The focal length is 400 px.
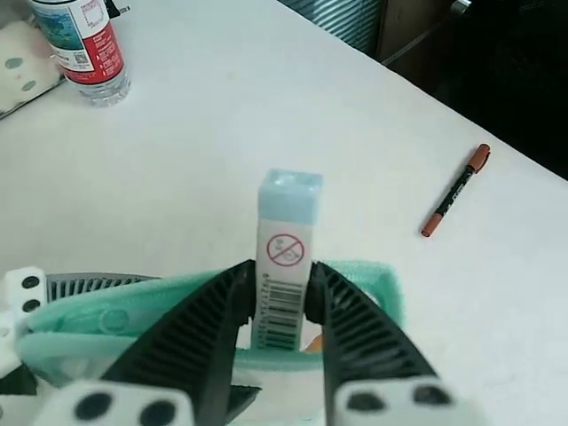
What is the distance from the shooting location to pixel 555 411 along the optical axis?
313 mm

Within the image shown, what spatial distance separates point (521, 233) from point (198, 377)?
0.39 metres

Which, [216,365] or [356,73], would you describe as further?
[356,73]

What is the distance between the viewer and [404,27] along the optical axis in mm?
1346

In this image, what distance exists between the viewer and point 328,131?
443 millimetres

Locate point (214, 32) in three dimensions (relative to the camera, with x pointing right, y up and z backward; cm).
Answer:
(-10.0, 23.3, -51.8)

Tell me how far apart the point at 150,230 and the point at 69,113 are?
0.585 ft

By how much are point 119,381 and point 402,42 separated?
1.52 m

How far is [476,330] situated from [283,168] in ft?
0.76

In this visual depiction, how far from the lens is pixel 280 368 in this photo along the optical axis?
13.8 cm

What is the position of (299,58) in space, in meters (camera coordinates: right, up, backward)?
(0.009, 0.194, -0.502)

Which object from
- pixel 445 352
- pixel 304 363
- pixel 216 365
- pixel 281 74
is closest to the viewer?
pixel 216 365

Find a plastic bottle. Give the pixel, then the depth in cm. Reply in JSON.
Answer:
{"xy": [84, 48], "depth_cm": 38.4}

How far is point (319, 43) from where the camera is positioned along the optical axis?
0.52 meters

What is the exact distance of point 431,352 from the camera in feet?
1.08

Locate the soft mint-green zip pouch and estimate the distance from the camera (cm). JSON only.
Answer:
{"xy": [115, 319], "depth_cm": 14.5}

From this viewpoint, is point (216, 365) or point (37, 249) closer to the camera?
point (216, 365)

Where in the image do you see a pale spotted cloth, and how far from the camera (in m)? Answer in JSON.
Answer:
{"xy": [15, 67], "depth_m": 0.407}

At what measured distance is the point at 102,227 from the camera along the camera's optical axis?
0.36 metres

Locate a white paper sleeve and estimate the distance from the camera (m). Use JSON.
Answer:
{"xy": [286, 234], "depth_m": 0.124}

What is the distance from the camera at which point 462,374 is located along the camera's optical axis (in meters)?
0.32
